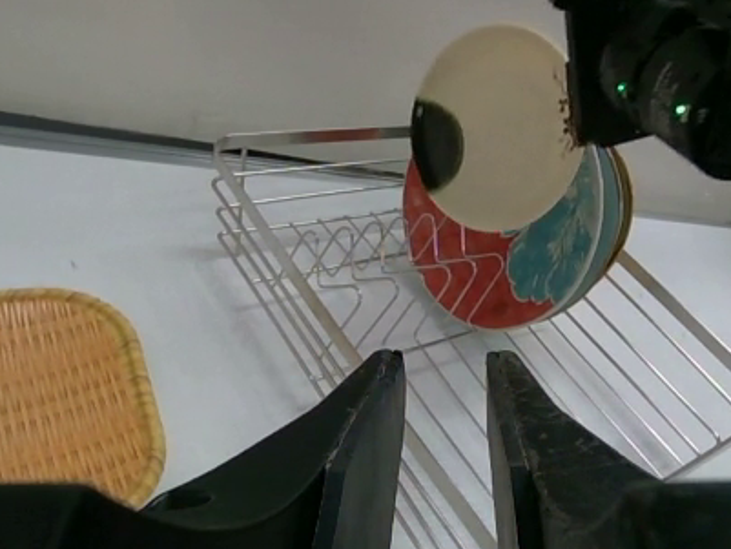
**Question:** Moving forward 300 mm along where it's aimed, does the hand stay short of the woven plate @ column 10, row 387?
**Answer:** no

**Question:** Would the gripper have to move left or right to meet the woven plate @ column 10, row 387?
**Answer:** left

